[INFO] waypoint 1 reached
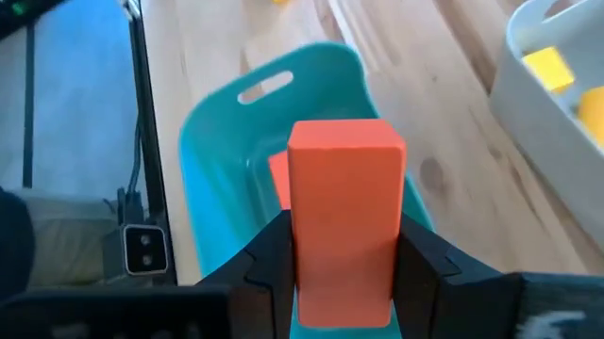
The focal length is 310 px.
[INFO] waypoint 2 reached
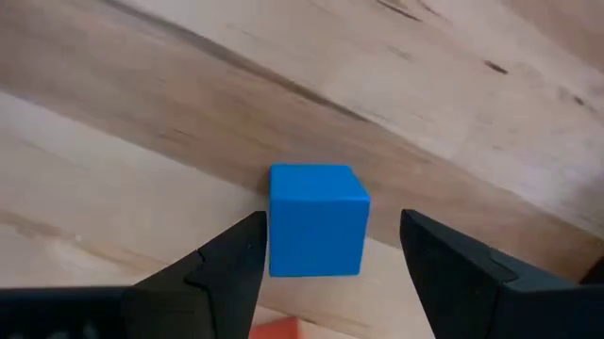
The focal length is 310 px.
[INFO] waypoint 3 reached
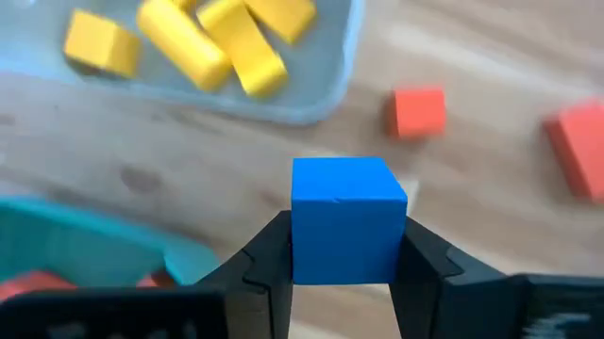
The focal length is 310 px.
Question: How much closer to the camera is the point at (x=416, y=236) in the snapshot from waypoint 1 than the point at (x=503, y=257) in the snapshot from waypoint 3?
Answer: 142 millimeters

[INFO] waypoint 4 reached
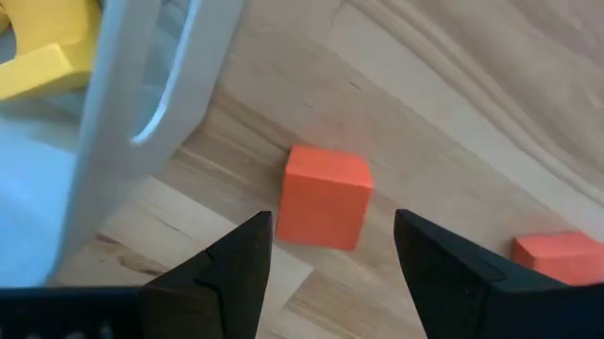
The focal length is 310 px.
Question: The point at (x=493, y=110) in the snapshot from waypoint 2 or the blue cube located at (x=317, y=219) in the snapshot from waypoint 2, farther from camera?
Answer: the point at (x=493, y=110) in the snapshot from waypoint 2

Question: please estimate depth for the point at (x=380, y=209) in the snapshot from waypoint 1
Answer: around 81 millimeters

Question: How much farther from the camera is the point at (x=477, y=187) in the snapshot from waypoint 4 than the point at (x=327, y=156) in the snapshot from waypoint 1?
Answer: 61 millimeters

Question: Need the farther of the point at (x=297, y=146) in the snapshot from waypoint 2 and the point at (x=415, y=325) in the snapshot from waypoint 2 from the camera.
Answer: the point at (x=415, y=325) in the snapshot from waypoint 2

